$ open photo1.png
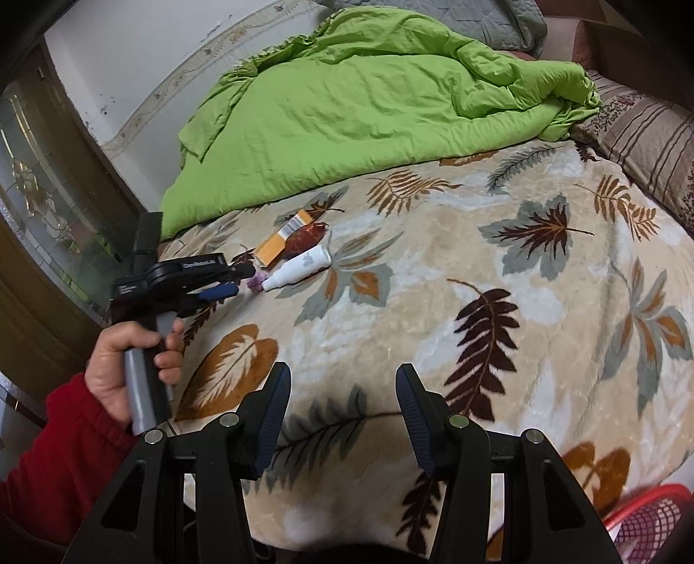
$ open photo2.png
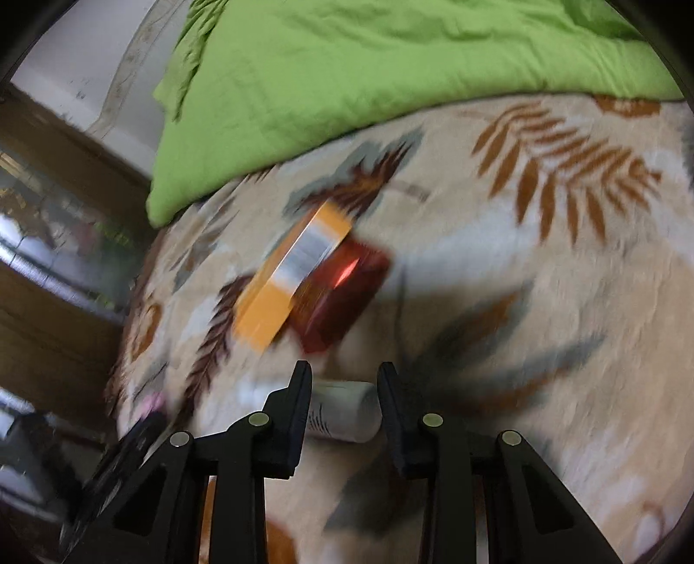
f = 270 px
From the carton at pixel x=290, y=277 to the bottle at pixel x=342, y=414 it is 3in.
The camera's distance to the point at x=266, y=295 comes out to 6in.
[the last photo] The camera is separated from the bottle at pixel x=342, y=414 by 4in.
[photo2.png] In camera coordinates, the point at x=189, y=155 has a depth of 14in.
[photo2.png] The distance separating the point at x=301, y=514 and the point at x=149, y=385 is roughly 12in.
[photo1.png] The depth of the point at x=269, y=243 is 15in.
